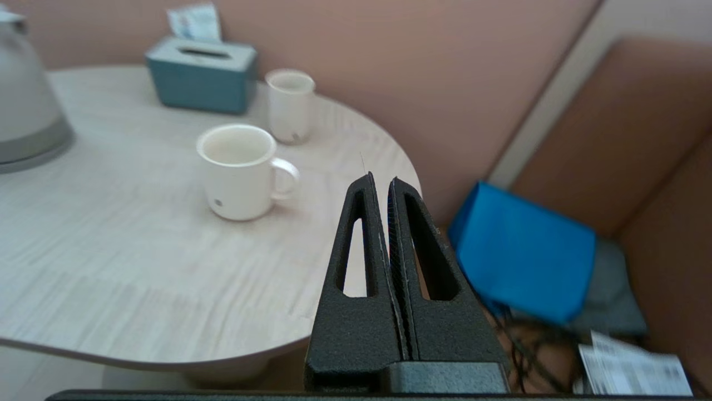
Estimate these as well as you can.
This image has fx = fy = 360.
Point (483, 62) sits 71.4 cm from the camera.
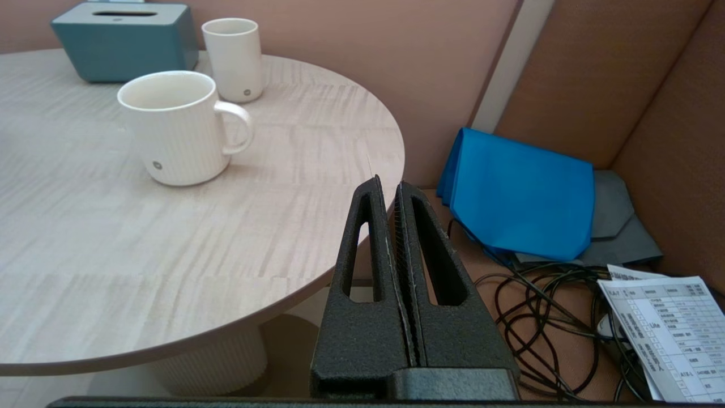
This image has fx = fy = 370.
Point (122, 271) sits 31.1 cm from the camera.
